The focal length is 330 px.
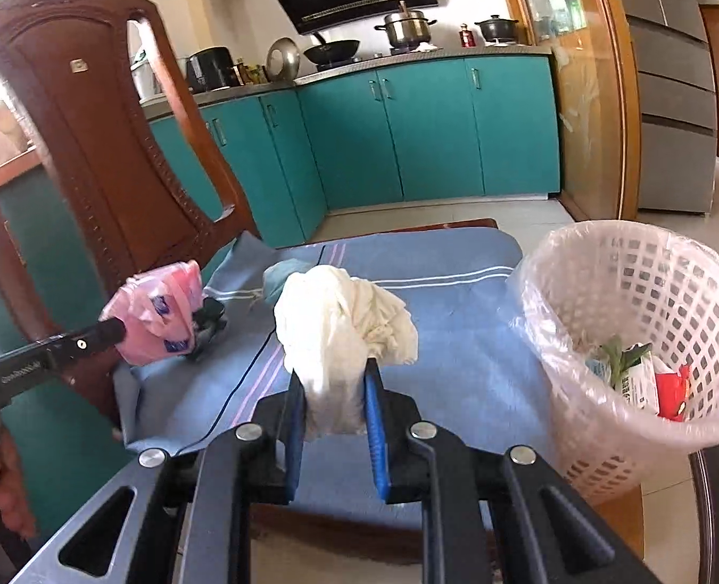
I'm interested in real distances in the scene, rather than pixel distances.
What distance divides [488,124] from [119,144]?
1.488m

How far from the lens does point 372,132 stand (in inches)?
57.62

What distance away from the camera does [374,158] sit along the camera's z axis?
5.073 feet

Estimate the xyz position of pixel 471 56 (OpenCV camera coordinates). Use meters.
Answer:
(0.524, -1.051, 1.131)

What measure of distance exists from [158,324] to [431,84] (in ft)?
4.985

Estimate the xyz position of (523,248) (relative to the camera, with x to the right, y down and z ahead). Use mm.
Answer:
(648, -166, 1167)

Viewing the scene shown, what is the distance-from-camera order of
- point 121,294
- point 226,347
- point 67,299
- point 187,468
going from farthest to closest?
point 67,299 → point 226,347 → point 121,294 → point 187,468

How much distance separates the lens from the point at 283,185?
131.6cm

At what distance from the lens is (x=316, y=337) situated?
13.3 cm

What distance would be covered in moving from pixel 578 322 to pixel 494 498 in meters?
0.342

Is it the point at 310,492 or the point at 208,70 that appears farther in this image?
the point at 208,70

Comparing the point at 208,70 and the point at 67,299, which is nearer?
the point at 67,299

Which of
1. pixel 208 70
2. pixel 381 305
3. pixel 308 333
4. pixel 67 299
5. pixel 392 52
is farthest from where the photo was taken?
pixel 392 52

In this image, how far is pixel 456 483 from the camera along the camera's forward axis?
2.45 inches

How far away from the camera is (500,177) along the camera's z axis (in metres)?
1.455

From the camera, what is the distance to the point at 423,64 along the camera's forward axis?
120.7 cm

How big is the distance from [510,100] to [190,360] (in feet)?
5.178

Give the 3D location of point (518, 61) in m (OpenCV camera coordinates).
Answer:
(0.744, -1.031, 1.084)

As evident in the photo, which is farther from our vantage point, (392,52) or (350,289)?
(392,52)

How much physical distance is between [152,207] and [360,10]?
1.830m

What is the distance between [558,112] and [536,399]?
5.241 feet

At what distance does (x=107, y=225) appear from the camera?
28.6 centimetres

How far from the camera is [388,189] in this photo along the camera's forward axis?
1634 mm
